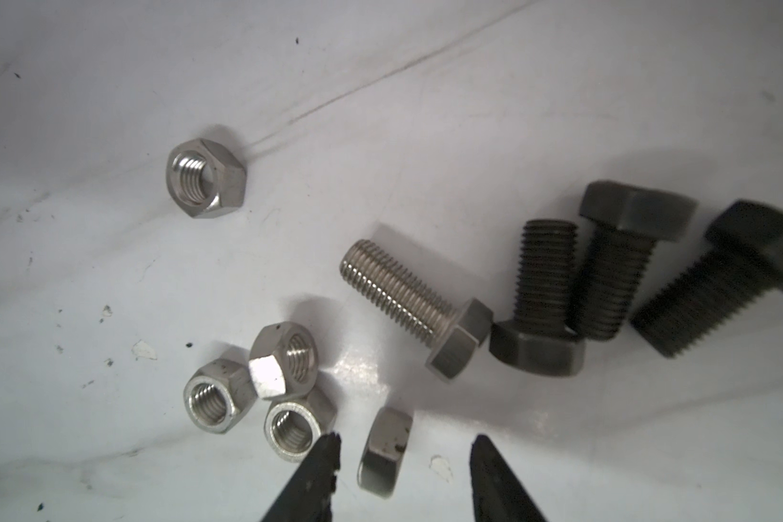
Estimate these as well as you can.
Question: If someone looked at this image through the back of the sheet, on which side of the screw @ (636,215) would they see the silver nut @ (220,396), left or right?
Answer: right

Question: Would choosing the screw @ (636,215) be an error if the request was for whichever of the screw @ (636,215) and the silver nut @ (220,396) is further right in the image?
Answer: no

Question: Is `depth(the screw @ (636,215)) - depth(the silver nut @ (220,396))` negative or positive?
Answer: negative

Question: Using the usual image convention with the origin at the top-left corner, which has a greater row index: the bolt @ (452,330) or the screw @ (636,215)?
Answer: the bolt

